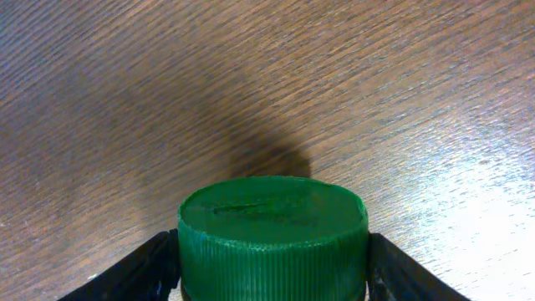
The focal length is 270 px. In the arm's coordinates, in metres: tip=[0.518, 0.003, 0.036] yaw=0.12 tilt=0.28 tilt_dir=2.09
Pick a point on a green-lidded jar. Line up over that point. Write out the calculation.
Green-lidded jar: pixel (273, 229)
Spot straight below the gripper: (264, 249)
Offset right in the picture ≈ 0.005 m
Offset up in the picture ≈ 0.016 m
Picture right, in the arm's axes = (cos(yaw), sin(yaw)) = (cos(0.12), sin(0.12)) = (0.993, 0.120)
Picture up, in the arm's axes = (-sin(yaw), cos(yaw)) = (-0.120, 0.993)
Move = offset right · picture right + offset up · picture up = 0.005 · (0.993, 0.120) + 0.016 · (-0.120, 0.993) = (0.003, 0.016) m
Goal = tip + move = (0.518, 0.003) + (0.003, 0.016) = (0.521, 0.019) m
Distance to move = √(0.003² + 0.016²) = 0.016 m
Lined up before moving (within 0.02 m)? 0.016 < 0.02, so yes
